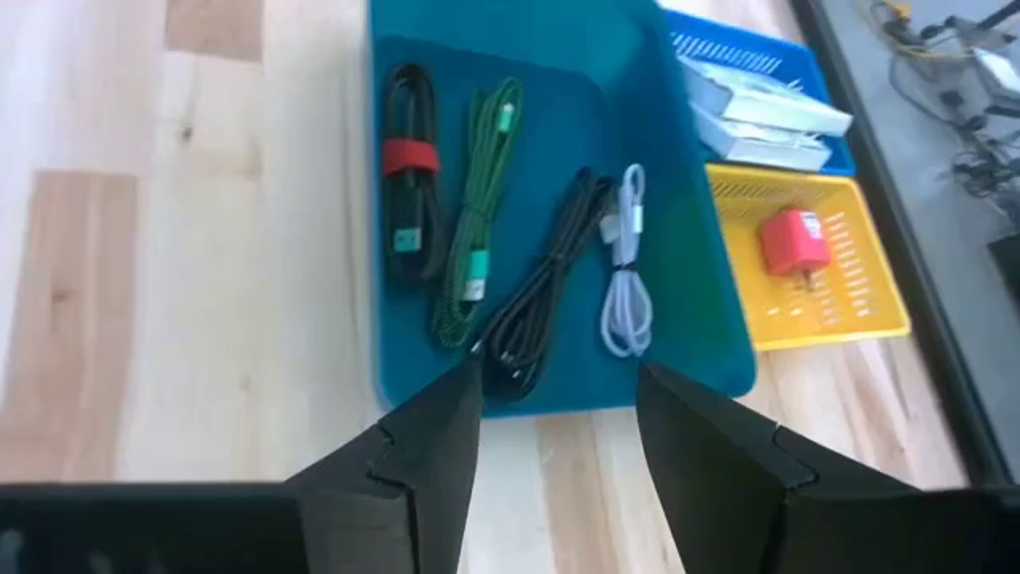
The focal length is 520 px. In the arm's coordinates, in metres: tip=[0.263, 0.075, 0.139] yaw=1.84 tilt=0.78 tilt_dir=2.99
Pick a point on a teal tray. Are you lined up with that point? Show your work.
Teal tray: at (585, 50)
Going straight down, the gripper lands at: (406, 429)
Offset right in the image ≈ 0.106 m
Offset up in the image ≈ 0.262 m
Image right, in the arm's axes = (cos(yaw), sin(yaw)) = (cos(1.84), sin(1.84)) = (-0.266, 0.964)
Image up, in the arm's axes = (-sin(yaw), cos(yaw)) = (-0.964, -0.266)
Move = offset right × image right + offset up × image up = 0.106 × (-0.266, 0.964) + 0.262 × (-0.964, -0.266) = (-0.281, 0.032) m
Goal = tip + move = (0.263, 0.075) + (-0.281, 0.032) = (-0.018, 0.107) m
Distance to move = √((-0.281)² + 0.032²) = 0.283 m
Lined up (within 0.02 m)? 0.283 ≥ 0.02, so no
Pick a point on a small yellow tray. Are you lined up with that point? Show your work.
Small yellow tray: at (845, 310)
Going straight down, the gripper lands at: (406, 429)
Offset right in the image ≈ 0.307 m
Offset up in the image ≈ 0.092 m
Image right, in the arm's axes = (cos(yaw), sin(yaw)) = (cos(1.84), sin(1.84)) = (-0.266, 0.964)
Image up, in the arm's axes = (-sin(yaw), cos(yaw)) = (-0.964, -0.266)
Move = offset right × image right + offset up × image up = 0.307 × (-0.266, 0.964) + 0.092 × (-0.964, -0.266) = (-0.170, 0.271) m
Goal = tip + move = (0.263, 0.075) + (-0.170, 0.271) = (0.093, 0.346) m
Distance to move = √((-0.170)² + 0.271²) = 0.320 m
Lined up (within 0.02 m)? 0.320 ≥ 0.02, so no
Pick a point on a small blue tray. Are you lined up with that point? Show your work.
Small blue tray: at (713, 42)
Going straight down, the gripper lands at: (406, 429)
Offset right in the image ≈ 0.197 m
Offset up in the image ≈ 0.280 m
Image right, in the arm's axes = (cos(yaw), sin(yaw)) = (cos(1.84), sin(1.84)) = (-0.266, 0.964)
Image up, in the arm's axes = (-sin(yaw), cos(yaw)) = (-0.964, -0.266)
Move = offset right × image right + offset up × image up = 0.197 × (-0.266, 0.964) + 0.280 × (-0.964, -0.266) = (-0.322, 0.115) m
Goal = tip + move = (0.263, 0.075) + (-0.322, 0.115) = (-0.059, 0.190) m
Distance to move = √((-0.322)² + 0.115²) = 0.342 m
Lined up (within 0.02 m)? 0.342 ≥ 0.02, so no
